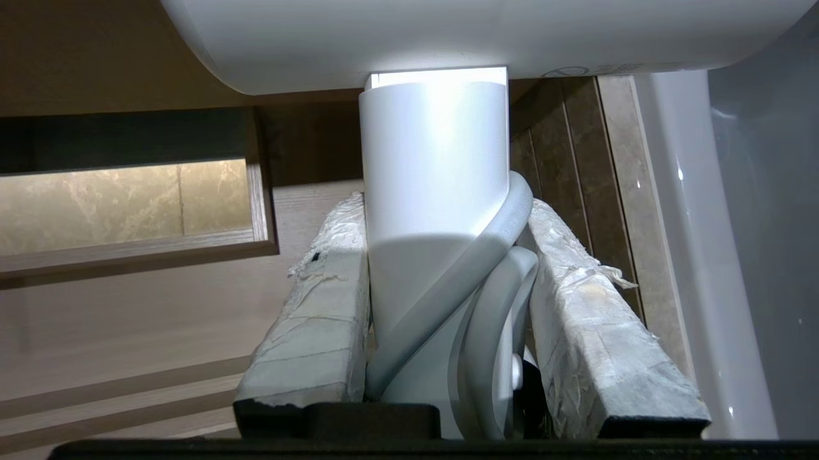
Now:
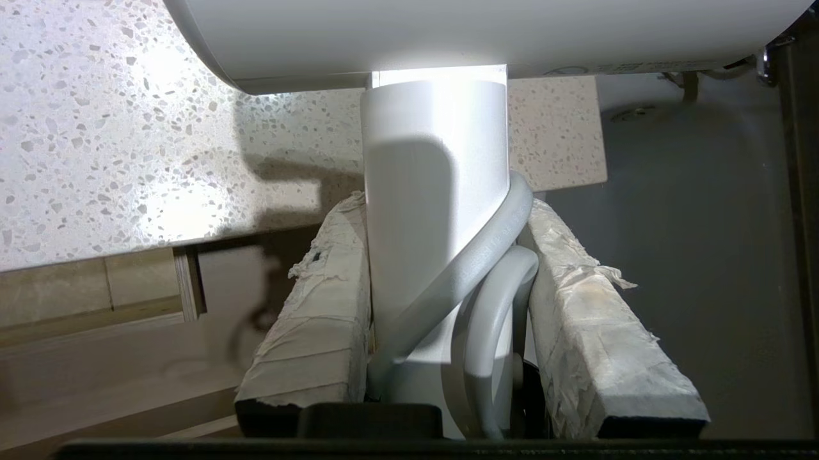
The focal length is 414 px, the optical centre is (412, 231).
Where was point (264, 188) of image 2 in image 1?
out of view
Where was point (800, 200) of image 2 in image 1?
out of view
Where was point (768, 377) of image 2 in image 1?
out of view
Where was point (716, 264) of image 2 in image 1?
out of view
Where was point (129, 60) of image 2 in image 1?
out of view
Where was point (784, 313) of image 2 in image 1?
out of view
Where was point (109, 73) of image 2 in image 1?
out of view
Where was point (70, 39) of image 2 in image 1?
out of view
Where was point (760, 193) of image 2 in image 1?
out of view
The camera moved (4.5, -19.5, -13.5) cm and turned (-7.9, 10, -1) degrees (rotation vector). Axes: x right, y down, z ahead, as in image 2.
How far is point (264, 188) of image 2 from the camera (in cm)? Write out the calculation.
Same point in image 1: out of view, so can't triangulate
Depth by eye ~ 24.4 cm
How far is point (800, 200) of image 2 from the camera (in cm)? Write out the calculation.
Same point in image 1: out of view, so can't triangulate
Depth by eye ~ 89.6 cm
